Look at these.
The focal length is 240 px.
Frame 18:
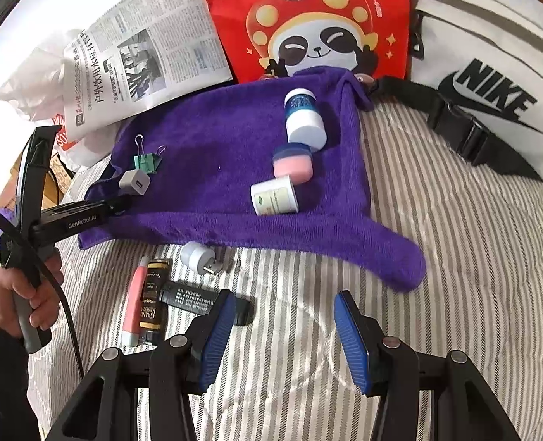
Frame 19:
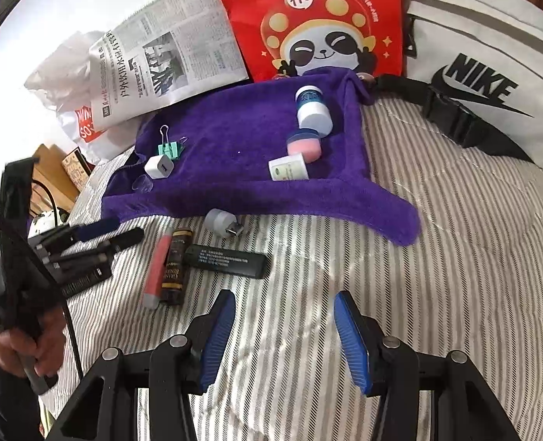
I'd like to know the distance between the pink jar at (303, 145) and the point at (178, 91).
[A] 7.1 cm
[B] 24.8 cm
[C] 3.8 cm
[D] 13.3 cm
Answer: [B]
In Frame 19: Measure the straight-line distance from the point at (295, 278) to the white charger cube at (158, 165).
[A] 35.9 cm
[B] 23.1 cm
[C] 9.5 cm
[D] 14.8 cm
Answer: [B]
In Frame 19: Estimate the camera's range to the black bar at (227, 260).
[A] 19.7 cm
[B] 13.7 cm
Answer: [A]
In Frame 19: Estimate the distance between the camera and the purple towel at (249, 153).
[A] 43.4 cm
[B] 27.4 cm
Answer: [B]
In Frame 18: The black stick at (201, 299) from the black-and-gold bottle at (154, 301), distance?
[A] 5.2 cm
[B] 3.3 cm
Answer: [A]
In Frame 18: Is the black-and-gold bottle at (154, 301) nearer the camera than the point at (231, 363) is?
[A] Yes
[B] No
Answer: [B]
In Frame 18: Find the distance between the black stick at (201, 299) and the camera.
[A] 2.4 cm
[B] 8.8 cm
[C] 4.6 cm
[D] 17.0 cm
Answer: [D]
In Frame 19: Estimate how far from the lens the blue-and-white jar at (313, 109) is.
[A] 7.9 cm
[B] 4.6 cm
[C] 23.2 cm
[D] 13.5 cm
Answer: [C]
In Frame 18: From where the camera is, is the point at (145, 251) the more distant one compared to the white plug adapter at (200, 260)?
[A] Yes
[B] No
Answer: [A]
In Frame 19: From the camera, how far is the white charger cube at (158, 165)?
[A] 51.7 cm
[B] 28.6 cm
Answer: [B]
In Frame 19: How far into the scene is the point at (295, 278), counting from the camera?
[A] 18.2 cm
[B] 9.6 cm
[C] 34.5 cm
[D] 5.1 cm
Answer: [A]
